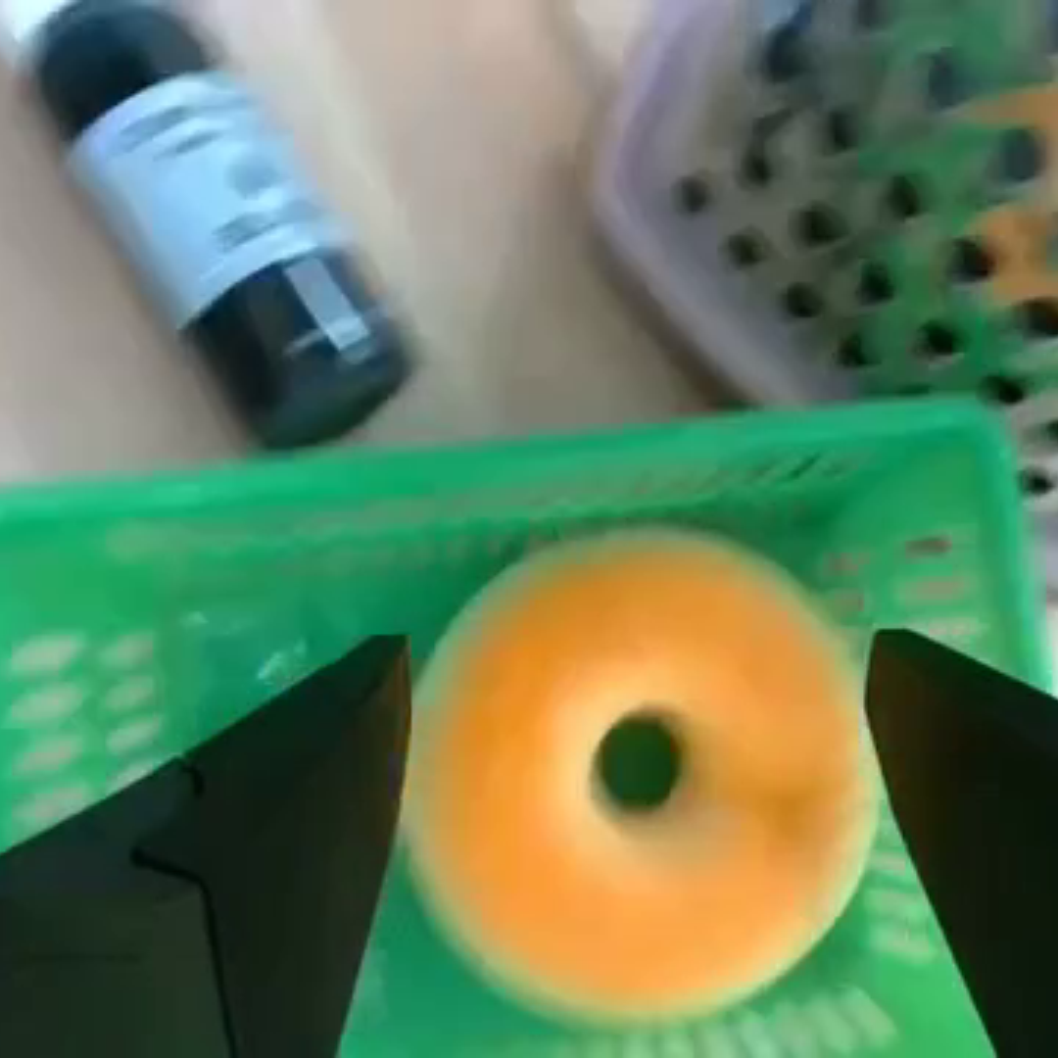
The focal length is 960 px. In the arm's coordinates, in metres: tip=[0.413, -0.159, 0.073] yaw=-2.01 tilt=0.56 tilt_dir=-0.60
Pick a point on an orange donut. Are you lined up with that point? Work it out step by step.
Orange donut: at (636, 771)
Spot straight below the gripper: (610, 690)
Gap right in the picture ≈ 0.005 m
Gap up in the picture ≈ -0.013 m
Picture right, in the arm's axes = (cos(yaw), sin(yaw)) = (cos(-2.01), sin(-2.01)) = (-0.425, -0.905)
Picture up, in the arm's axes = (-sin(yaw), cos(yaw)) = (0.905, -0.425)
Move = gap right × picture right + gap up × picture up = 0.005 × (-0.425, -0.905) + (-0.013) × (0.905, -0.425) = (-0.014, 0.001) m
Goal = tip + move = (0.413, -0.159) + (-0.014, 0.001) = (0.399, -0.158) m
Distance to move = √((-0.014)² + 0.001²) = 0.014 m
Lined up (within 0.02 m)? 0.014 < 0.02, so yes
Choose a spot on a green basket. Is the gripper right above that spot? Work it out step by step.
Green basket: at (312, 595)
Spot straight below the gripper: (610, 690)
Gap right in the picture ≈ -0.053 m
Gap up in the picture ≈ 0.018 m
Picture right, in the arm's axes = (cos(yaw), sin(yaw)) = (cos(-2.01), sin(-2.01)) = (-0.425, -0.905)
Picture up, in the arm's axes = (-sin(yaw), cos(yaw)) = (0.905, -0.425)
Move = gap right × picture right + gap up × picture up = -0.053 × (-0.425, -0.905) + 0.018 × (0.905, -0.425) = (0.039, 0.040) m
Goal = tip + move = (0.413, -0.159) + (0.039, 0.040) = (0.452, -0.119) m
Distance to move = √(0.039² + 0.040²) = 0.056 m
Lined up (within 0.02 m)? 0.056 ≥ 0.02, so no
